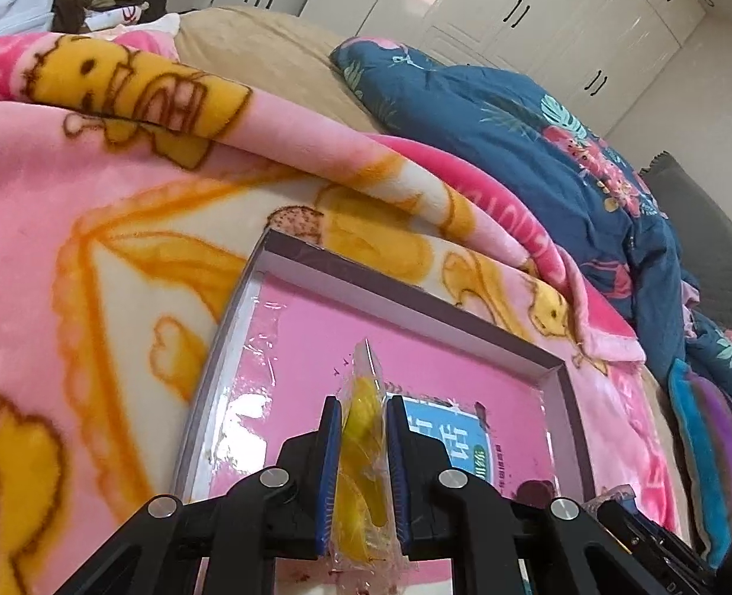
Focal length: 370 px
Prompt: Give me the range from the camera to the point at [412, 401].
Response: 10in

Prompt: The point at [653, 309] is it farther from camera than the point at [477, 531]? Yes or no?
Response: yes

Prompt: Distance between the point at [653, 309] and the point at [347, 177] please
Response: 25in

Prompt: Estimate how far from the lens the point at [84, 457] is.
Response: 5in

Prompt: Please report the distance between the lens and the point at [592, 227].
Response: 20in

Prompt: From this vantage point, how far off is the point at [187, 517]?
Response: 3in

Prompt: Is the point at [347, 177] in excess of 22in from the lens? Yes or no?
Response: no

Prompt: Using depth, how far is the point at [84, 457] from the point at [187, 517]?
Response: 4in

